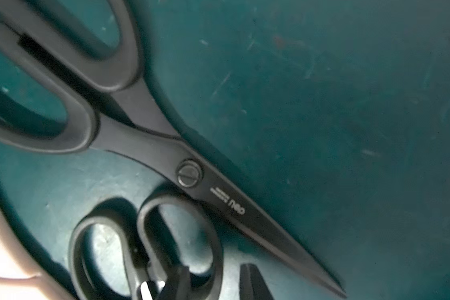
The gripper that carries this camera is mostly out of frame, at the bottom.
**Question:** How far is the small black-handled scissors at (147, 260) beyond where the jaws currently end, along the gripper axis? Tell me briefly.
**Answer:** Estimated 1.5 centimeters.

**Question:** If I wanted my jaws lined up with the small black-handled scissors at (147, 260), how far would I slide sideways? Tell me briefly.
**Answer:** 2.4 centimeters left, roughly.

